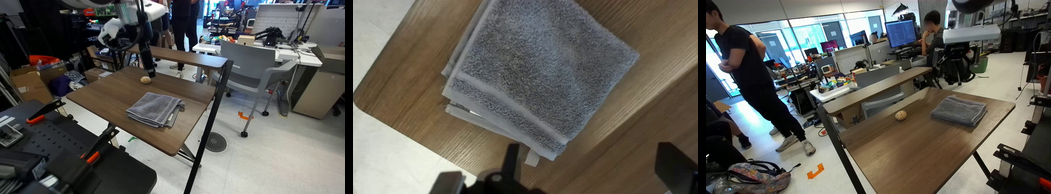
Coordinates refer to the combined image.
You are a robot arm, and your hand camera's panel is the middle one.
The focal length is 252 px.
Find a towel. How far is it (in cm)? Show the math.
Location: (547, 69)
Edge pixels: (468, 24), (589, 119)
Apparent span = sqrt((589 - 468)^2 + (119 - 24)^2) = 154 px
True span: about 18.9 cm
Depth = focal length * true span / apparent span = 252 * 18.9 / 154 = 30.9 cm
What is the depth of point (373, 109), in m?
0.309
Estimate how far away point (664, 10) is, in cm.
28.9
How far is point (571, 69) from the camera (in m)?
0.311
